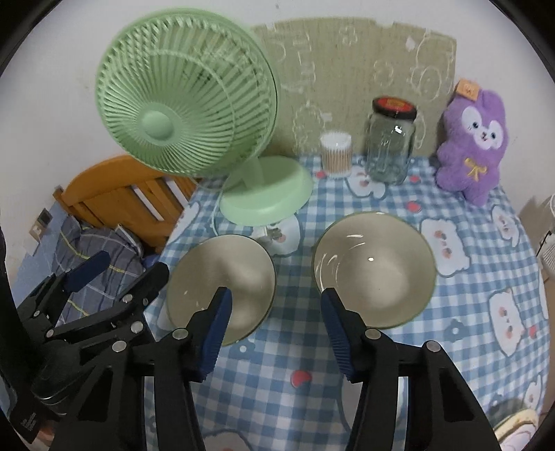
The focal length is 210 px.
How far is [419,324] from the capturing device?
0.193m

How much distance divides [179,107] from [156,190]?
0.466 meters

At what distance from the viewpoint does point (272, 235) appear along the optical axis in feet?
1.038

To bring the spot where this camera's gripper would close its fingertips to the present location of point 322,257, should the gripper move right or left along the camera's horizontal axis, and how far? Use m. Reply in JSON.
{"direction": "right", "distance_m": 0.045}

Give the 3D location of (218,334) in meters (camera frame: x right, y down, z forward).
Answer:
(-0.026, 0.044, 0.089)

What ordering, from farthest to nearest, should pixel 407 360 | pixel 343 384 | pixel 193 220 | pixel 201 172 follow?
1. pixel 193 220
2. pixel 201 172
3. pixel 343 384
4. pixel 407 360

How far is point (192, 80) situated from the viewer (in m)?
0.124

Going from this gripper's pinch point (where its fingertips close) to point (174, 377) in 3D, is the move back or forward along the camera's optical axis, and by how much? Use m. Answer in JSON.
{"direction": "back", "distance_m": 0.077}

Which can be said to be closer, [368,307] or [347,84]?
[368,307]

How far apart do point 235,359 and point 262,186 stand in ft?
0.880

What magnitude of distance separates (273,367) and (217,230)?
0.230 m

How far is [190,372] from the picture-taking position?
62 mm

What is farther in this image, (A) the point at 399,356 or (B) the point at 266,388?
(B) the point at 266,388

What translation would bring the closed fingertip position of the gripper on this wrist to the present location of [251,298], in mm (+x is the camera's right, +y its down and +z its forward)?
(-29, 32, 107)

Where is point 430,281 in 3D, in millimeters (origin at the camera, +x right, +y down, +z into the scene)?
(145, 41, 158)

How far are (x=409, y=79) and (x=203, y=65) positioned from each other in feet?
1.102

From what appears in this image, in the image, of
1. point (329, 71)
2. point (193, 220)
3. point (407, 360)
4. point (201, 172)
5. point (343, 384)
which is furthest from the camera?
point (193, 220)

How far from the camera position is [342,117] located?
332 mm

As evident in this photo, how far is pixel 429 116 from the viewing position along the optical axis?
0.893ft

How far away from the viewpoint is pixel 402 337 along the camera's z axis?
191 mm

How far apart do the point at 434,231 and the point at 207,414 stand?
0.394 meters

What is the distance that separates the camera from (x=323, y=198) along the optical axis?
1.104ft

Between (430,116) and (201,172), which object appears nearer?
(201,172)

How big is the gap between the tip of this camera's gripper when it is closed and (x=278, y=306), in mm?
130

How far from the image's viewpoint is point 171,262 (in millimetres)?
326

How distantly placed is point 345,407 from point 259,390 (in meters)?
0.096

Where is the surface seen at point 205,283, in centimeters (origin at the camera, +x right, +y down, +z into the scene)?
(-8.4, 5.5, 24.3)
